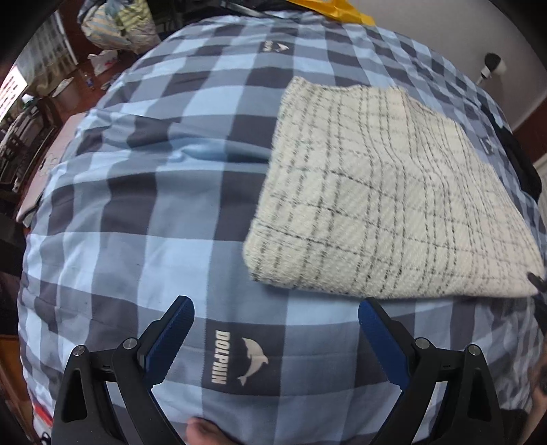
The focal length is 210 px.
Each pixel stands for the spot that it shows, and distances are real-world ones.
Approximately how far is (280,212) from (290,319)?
99 mm

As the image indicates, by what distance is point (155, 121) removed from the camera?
22.4 cm

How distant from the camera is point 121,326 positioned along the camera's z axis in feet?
0.552

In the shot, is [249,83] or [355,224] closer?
[355,224]

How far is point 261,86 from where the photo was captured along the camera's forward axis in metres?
0.278

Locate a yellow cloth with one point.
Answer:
[338,8]

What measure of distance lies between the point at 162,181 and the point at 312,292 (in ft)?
0.657

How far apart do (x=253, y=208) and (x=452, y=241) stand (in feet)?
0.769

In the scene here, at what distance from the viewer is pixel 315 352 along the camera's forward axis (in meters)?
0.180

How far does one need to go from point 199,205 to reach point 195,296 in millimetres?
94

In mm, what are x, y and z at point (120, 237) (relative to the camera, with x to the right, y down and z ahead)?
(-182, 0, 195)

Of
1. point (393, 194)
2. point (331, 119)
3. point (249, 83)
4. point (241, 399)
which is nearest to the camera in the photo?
point (241, 399)

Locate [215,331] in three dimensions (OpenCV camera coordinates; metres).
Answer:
(-0.059, 0.089, 0.179)

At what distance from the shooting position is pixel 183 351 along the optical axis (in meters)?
0.171

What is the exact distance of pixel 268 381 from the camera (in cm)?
16.9

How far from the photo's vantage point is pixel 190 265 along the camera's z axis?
0.638 feet

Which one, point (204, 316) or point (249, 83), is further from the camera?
point (249, 83)

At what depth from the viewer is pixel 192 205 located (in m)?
0.210
